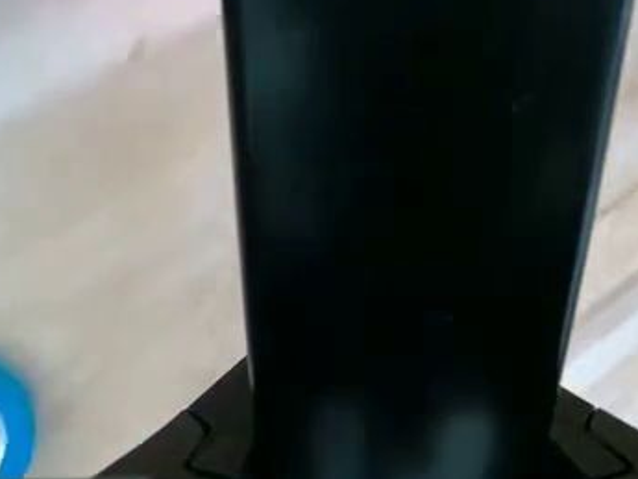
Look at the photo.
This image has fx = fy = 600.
Of the surface at (392, 415) and the surface at (10, 457), which lies nearer to the camera?
The surface at (392, 415).

Which is the more distant of the surface at (374, 478) and the surface at (30, 202)?
The surface at (30, 202).

Let me check the distance from the surface at (374, 478) to the surface at (30, 202).
8.6 inches.

Give the depth of the surface at (363, 420) relative to the camera.
2.6 inches.

Work out how far the surface at (363, 32) is from the camera's viewpoint.
2.0 inches.

